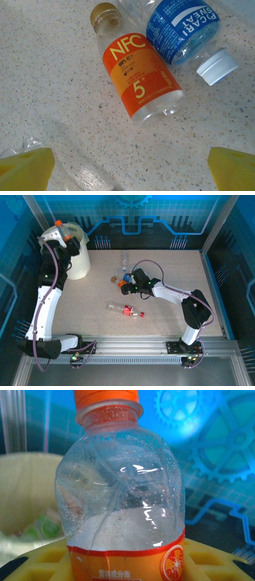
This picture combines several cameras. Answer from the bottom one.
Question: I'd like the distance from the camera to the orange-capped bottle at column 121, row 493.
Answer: Depth: 6.5 cm.

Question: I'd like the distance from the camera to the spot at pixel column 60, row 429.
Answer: Depth: 45.1 cm.

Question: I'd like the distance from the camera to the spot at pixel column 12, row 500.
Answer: Depth: 39.0 cm.

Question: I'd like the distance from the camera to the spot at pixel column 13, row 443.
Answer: Depth: 45.2 cm.

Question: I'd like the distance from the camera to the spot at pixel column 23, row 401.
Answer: Depth: 41.1 cm.

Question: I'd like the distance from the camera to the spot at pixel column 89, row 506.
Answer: Depth: 6.6 cm.

